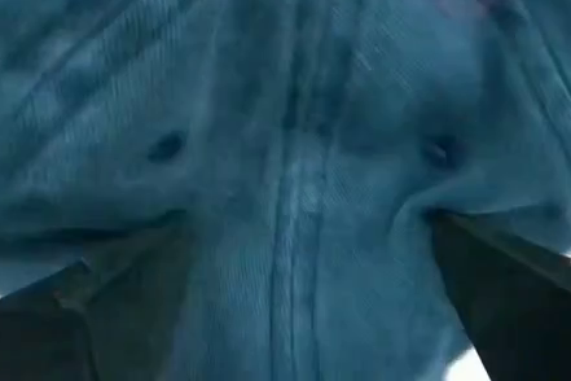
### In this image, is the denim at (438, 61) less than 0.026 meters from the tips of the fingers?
No.

